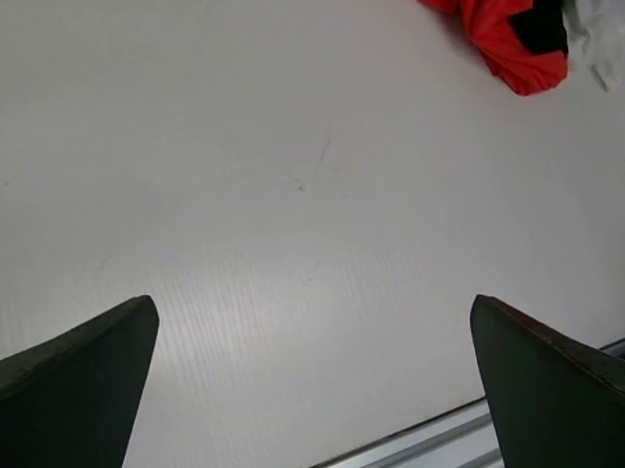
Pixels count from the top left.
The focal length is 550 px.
Depth estimate for the spot at (251, 373), please.
38.1 centimetres
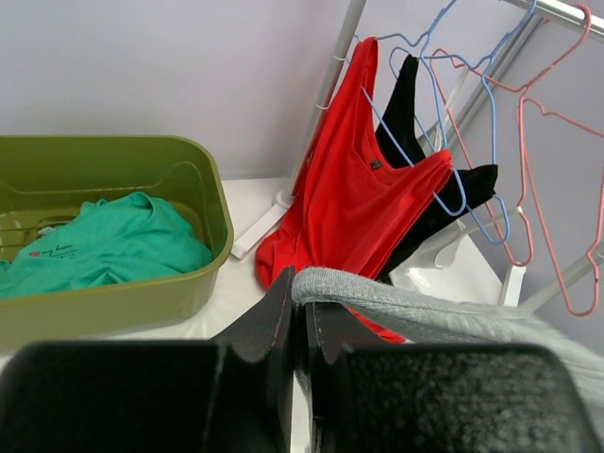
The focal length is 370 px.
Depth estimate for the spot at (109, 298), please.
43.6 centimetres
